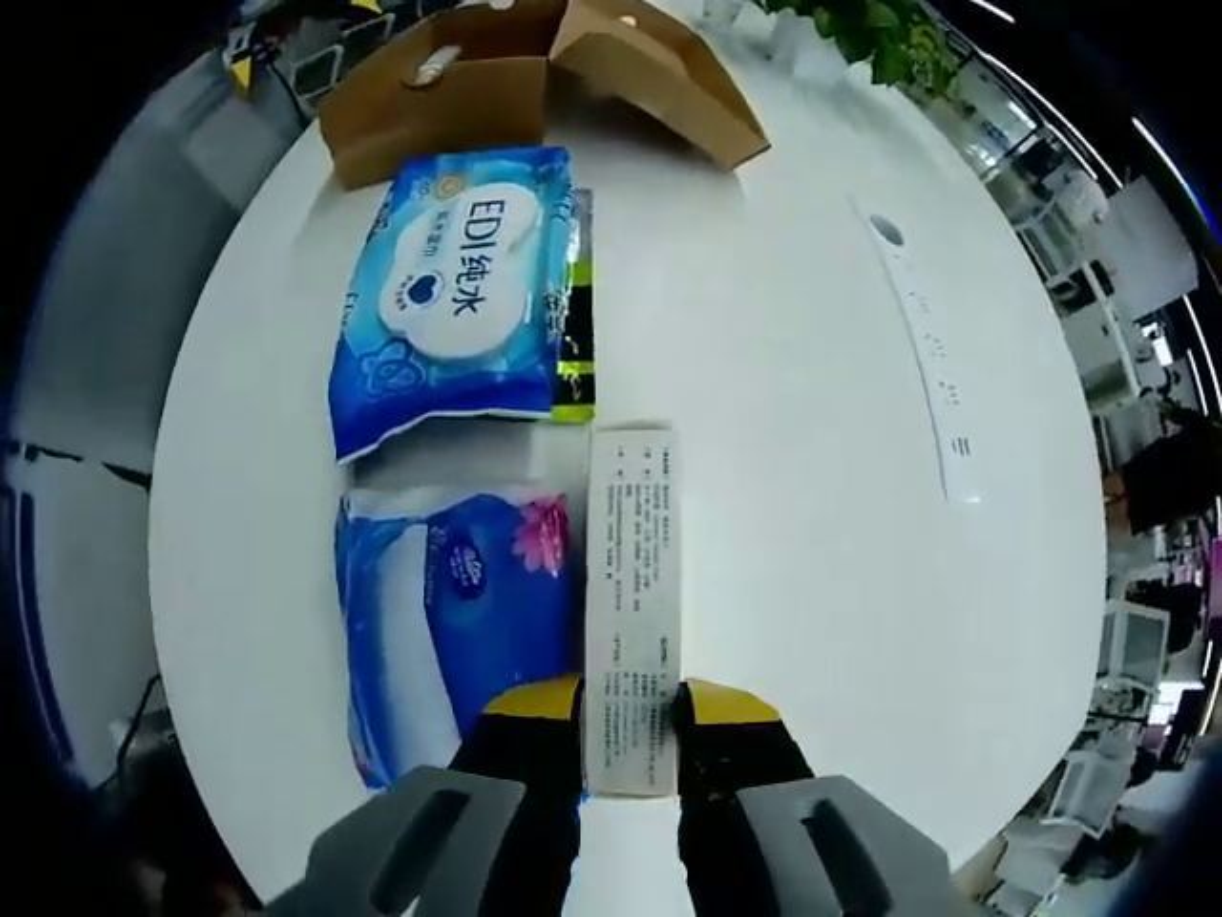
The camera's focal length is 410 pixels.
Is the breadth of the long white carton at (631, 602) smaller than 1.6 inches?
Yep
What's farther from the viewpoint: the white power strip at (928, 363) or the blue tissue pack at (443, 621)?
The white power strip
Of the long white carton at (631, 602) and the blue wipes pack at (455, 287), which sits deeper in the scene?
The blue wipes pack
